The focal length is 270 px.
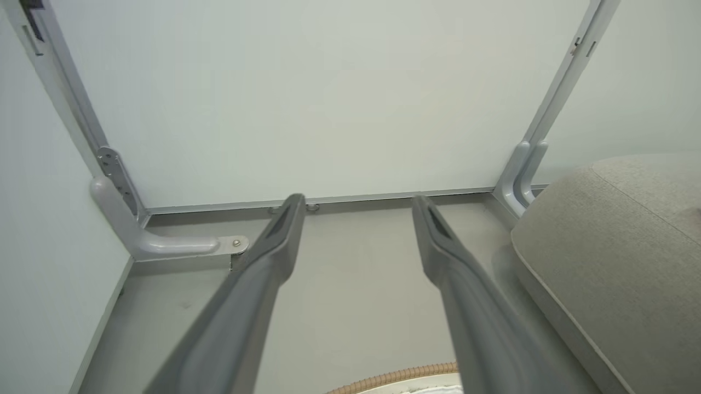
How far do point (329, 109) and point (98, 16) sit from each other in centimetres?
38.4

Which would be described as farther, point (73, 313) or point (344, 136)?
point (344, 136)

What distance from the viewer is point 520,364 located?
0.166 feet

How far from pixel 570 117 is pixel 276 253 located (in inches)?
35.42

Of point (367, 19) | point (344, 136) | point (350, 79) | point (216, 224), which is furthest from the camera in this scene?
point (216, 224)

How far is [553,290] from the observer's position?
48.0 cm

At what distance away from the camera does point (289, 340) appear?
48.4 cm

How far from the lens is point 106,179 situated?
1.317ft

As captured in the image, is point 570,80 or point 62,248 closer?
point 62,248

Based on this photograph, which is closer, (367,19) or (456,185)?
(367,19)

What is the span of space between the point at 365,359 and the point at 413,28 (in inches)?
23.86

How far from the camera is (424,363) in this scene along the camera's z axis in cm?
47.7

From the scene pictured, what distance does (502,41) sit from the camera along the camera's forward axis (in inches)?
21.02

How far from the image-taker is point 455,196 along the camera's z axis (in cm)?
87.8

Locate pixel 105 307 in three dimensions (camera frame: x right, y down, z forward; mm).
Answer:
(-390, 191, 403)

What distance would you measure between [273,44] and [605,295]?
2.193 ft

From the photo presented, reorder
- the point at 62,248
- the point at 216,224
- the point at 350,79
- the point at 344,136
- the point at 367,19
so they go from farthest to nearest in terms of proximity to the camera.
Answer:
the point at 216,224 → the point at 344,136 → the point at 350,79 → the point at 367,19 → the point at 62,248

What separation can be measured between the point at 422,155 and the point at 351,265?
32.1cm

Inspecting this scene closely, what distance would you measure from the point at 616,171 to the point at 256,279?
598 millimetres

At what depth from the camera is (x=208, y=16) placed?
40.1 centimetres

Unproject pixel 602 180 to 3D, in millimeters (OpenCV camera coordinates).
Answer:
(421, -13, 430)

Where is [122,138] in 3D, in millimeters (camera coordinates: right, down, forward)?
(-425, -92, 480)

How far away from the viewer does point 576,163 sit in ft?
2.72
